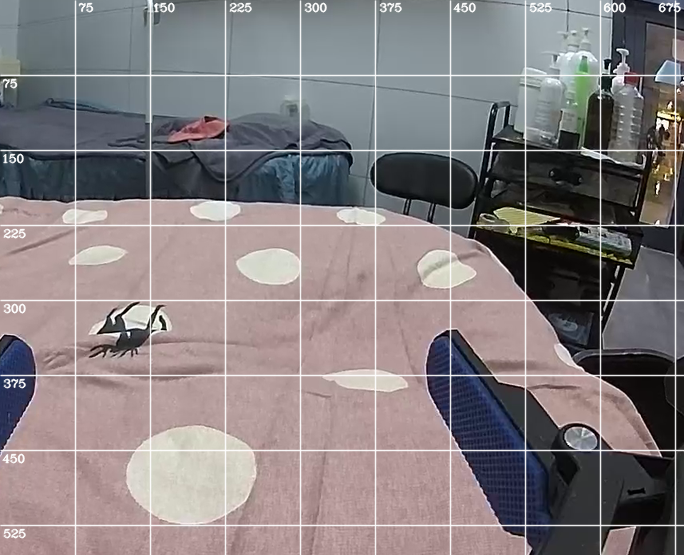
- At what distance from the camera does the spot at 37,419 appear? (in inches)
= 9.7
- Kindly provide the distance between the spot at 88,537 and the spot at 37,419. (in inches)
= 3.9
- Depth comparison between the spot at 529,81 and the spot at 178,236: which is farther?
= spot at 529,81
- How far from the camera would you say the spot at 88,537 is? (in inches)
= 7.2
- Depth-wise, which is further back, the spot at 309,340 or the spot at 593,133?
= spot at 593,133
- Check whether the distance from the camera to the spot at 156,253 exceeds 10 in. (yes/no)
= Yes
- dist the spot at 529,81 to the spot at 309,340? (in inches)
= 35.0
